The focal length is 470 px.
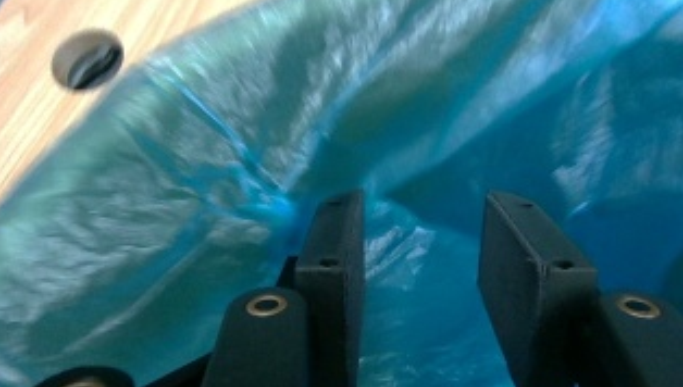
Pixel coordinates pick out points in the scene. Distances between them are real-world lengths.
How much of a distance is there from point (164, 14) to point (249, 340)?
34.2 centimetres

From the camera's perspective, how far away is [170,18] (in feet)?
1.148

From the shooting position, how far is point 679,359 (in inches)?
2.10

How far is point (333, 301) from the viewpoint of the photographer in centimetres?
7.4

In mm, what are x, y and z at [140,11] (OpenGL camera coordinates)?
(-142, 129, -355)

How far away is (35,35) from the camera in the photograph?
1.169 feet

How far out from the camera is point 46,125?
0.330 m

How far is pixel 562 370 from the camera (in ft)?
0.235

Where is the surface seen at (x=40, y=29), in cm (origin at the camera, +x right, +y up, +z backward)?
(-21.3, 11.6, -35.8)

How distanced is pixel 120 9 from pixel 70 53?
0.046 m

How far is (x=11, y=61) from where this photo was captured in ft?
1.149

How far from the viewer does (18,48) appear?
35.4 centimetres

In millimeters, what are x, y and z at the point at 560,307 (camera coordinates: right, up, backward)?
(34, -18, -70)

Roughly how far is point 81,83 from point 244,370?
1.118ft

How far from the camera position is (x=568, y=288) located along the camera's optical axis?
70 mm

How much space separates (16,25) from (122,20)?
0.077m

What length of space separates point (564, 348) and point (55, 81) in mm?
368

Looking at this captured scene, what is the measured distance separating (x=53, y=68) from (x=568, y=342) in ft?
1.239
